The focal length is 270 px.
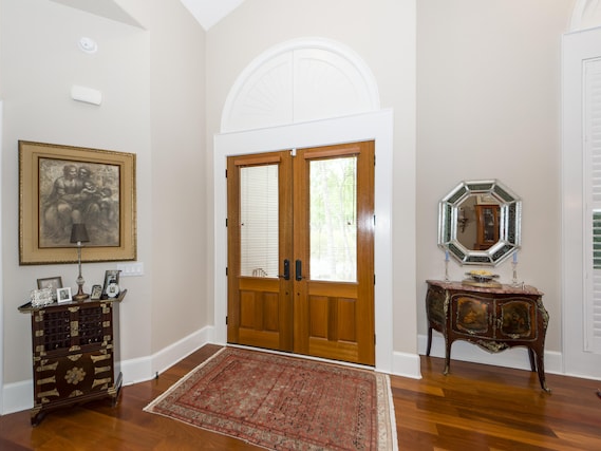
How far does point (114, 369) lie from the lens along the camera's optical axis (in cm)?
239

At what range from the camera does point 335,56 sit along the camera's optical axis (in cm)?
316

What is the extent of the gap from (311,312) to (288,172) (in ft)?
5.59

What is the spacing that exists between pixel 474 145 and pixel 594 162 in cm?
107

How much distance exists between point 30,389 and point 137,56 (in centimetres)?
333

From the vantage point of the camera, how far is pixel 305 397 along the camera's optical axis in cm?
245

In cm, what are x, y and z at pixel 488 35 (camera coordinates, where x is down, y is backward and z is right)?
(-217, -315, 214)

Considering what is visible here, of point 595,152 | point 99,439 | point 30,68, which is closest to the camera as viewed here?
point 99,439

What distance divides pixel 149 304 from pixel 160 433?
4.04 ft

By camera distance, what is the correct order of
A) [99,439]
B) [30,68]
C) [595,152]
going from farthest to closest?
[595,152]
[30,68]
[99,439]

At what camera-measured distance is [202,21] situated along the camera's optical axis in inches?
141

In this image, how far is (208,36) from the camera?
371 cm

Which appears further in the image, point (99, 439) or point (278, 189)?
point (278, 189)

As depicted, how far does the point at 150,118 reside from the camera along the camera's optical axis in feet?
9.34

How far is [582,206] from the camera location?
287 centimetres

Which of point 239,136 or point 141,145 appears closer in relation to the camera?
point 141,145

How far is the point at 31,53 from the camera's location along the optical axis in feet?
7.75

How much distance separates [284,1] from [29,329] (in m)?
4.42

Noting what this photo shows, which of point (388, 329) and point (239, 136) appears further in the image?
point (239, 136)

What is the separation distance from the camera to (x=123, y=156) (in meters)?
2.73

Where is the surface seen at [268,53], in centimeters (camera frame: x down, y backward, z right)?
(-217, -340, -41)

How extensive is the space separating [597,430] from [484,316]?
3.29 feet

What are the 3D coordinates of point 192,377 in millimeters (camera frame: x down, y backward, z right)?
(1584, -2788, -1127)
